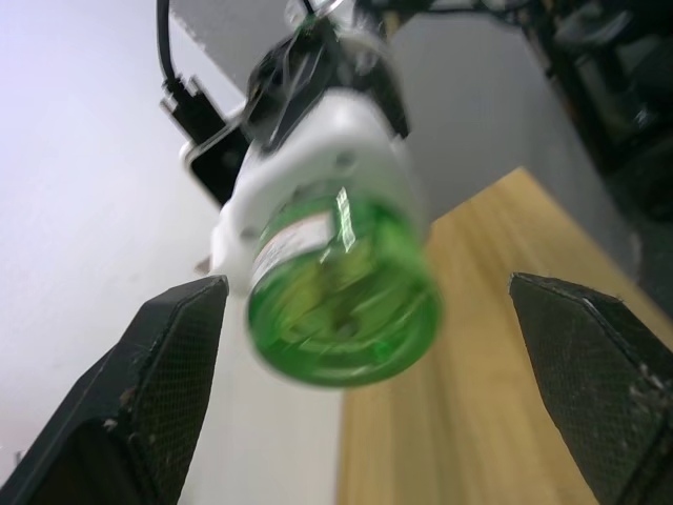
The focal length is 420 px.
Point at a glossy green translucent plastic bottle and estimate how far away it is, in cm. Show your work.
Pixel: (344, 307)
Edge pixels: (313, 197), (363, 383)
Span in the image = sqrt((363 - 313)^2 + (383 - 197)^2) = 193 px
Actual span ≈ 5.1 cm
Distance = focal length * actual span / span in the image = 420 * 5.1 / 193 = 11.1 cm
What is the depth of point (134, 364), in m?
0.064
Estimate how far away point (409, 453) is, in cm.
35.9
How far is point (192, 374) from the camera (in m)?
0.077
